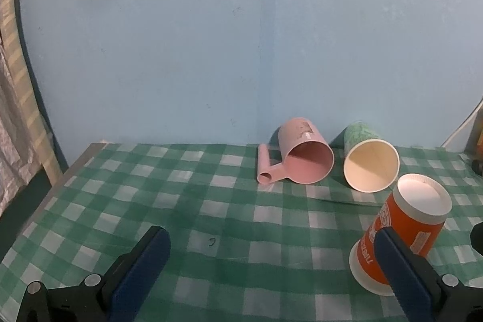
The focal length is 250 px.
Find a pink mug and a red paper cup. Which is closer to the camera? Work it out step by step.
Pink mug: at (306, 154), depth ≈ 39.2 cm
Red paper cup: at (417, 206), depth ≈ 17.1 cm
Compare the depths: 17.1 < 39.2
Closer: red paper cup
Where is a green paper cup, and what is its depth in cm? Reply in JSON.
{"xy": [371, 165], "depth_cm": 38.7}
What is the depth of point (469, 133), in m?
0.462
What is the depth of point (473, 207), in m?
0.318
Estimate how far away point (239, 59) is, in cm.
37.2
